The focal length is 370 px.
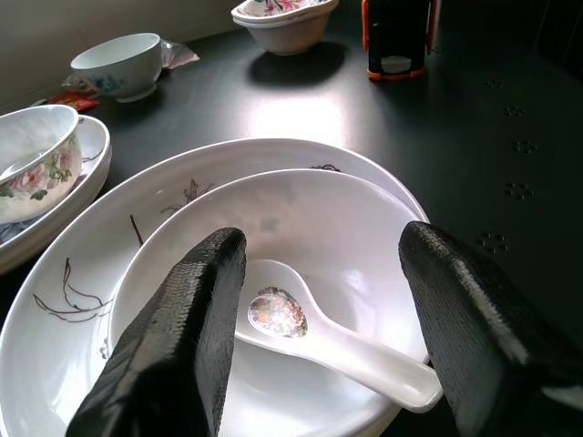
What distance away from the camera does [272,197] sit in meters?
0.201

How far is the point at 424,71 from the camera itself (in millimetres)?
385

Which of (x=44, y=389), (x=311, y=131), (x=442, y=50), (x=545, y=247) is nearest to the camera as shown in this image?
(x=44, y=389)

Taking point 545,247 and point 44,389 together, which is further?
point 545,247

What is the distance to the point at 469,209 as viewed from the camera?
23.2 centimetres

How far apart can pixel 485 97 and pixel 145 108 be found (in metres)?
0.366

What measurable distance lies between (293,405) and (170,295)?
0.343 feet

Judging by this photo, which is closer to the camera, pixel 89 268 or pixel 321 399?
pixel 321 399

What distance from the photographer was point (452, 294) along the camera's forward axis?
0.072m

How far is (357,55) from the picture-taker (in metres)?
0.447

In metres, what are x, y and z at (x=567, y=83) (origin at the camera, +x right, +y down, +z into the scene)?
(0.241, -0.116, 0.320)

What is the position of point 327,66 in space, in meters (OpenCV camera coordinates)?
(0.044, -0.178, 0.439)

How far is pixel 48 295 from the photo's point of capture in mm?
207

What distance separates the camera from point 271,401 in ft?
0.499

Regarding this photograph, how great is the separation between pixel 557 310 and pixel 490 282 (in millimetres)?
146

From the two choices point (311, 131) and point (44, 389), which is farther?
point (311, 131)

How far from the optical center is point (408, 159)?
0.910 ft

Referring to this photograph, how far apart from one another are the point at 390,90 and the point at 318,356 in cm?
30.0

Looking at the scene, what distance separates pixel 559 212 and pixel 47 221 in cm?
32.4

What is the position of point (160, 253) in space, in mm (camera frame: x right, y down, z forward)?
(-63, 18, 181)

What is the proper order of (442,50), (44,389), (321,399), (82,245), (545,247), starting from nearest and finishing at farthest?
1. (321,399)
2. (44,389)
3. (545,247)
4. (82,245)
5. (442,50)

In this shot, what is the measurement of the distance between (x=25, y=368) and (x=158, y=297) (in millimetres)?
153

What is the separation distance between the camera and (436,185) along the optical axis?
0.252 metres
